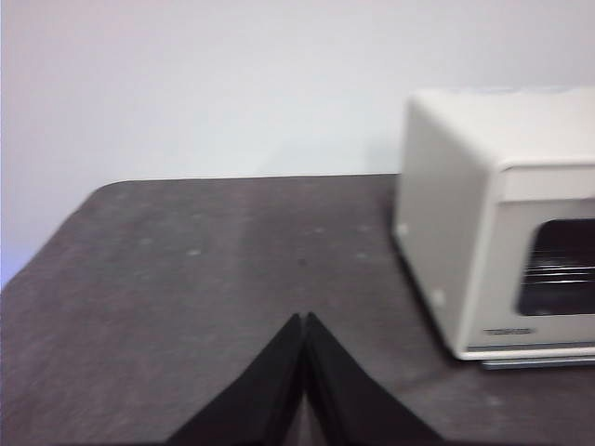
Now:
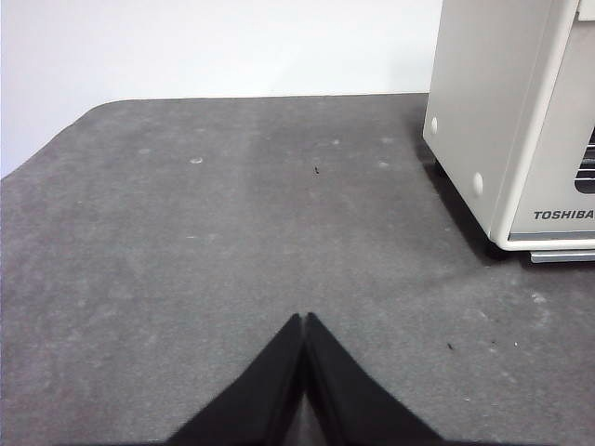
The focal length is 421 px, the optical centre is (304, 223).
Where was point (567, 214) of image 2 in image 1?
[510, 331]
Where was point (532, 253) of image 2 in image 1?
[485, 362]
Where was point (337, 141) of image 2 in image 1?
[320, 229]
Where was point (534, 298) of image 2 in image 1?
[490, 402]
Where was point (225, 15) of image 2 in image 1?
[220, 110]
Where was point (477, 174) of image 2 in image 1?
[439, 289]
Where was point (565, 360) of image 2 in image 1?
out of view
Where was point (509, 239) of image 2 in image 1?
[466, 350]
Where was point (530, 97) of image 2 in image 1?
[473, 247]
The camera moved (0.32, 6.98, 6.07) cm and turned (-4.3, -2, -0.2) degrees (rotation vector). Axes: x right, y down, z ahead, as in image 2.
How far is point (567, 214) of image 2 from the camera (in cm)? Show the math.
Match in image 1: (510, 331)
Lens distortion: small
Corrected for the turn = (510, 331) rotated by (4.3, 2, 0.2) degrees = (525, 300)
Shift in y = 300 − 214 = 86 px
Pixels from centre = 300 − 223 = 77 px
Depth = (focal length × move down − pixels from centre × move ahead) ÷ shift = (421 × 6.98 − 77 × 6.07) ÷ 86 = (2938.58 − 467.39) ÷ 86 = 2471.19 ÷ 86 = 28.7 cm
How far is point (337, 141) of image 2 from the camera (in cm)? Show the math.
Match in image 1: (320, 229)
Lens distortion: small
Corrected for the turn = (320, 229) rotated by (4.3, 2, 0.2) degrees = (335, 197)
Shift in y = 197 − 141 = 56 px
Pixels from centre = 197 − 223 = -26 px
Depth = (focal length × move down − pixels from centre × move ahead) ÷ shift = (421 × 6.98 − (-26) × 6.07) ÷ 56 = (2938.58 − (-157.82)) ÷ 56 = 3096.4 ÷ 56 = 55.3 cm
